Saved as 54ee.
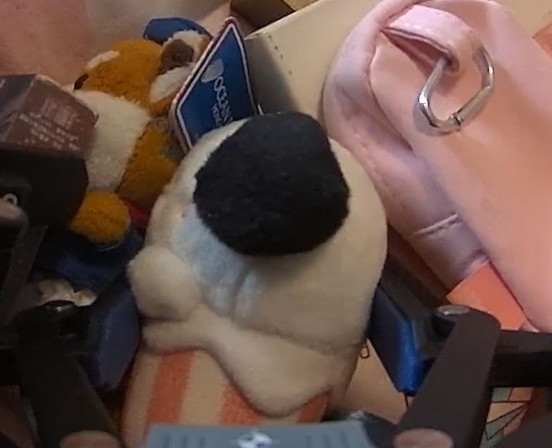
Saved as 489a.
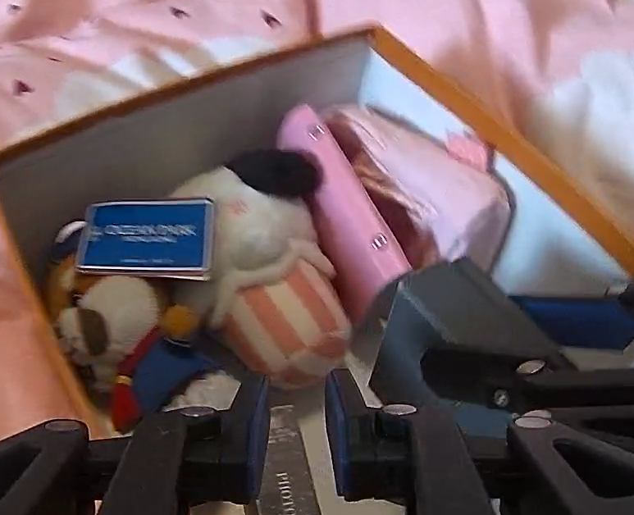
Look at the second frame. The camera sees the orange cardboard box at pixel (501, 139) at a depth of 27.4 centimetres.
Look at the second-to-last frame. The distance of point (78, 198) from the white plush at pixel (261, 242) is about 5.4 centimetres.
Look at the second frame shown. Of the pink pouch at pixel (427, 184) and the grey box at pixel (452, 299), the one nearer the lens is the grey box.
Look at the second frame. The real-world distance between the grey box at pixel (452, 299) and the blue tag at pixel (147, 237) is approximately 13.3 centimetres.
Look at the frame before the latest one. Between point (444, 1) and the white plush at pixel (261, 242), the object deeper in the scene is point (444, 1).
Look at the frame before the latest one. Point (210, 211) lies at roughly 11.7 centimetres from the camera.
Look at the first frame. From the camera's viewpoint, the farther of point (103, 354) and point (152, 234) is point (152, 234).
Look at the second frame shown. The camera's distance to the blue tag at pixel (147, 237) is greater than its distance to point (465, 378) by 7.8 centimetres.
